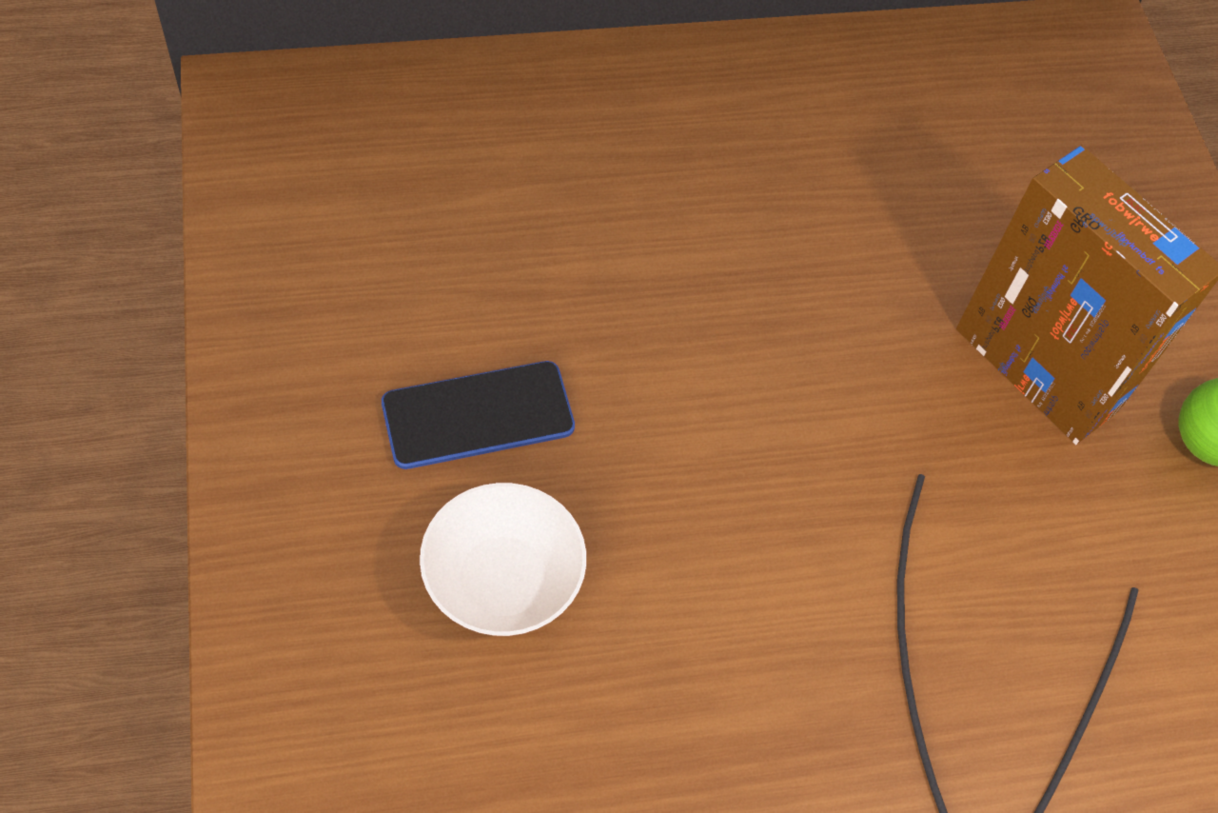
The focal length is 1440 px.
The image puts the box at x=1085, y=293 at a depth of 1.16 m.
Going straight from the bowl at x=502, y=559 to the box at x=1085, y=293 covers 0.52 m.
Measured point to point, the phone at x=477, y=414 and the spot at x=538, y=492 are 0.11 m apart.
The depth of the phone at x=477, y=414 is 1.24 m.
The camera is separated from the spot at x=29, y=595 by 1.96 m.
